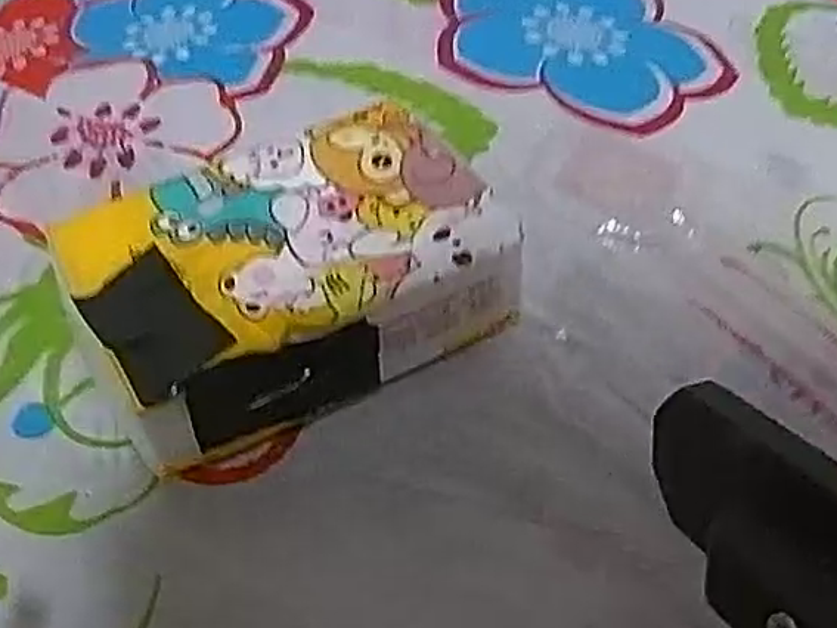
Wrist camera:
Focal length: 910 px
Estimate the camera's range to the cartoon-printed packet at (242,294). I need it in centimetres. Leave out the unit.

14.8

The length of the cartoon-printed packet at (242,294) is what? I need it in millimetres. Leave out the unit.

74

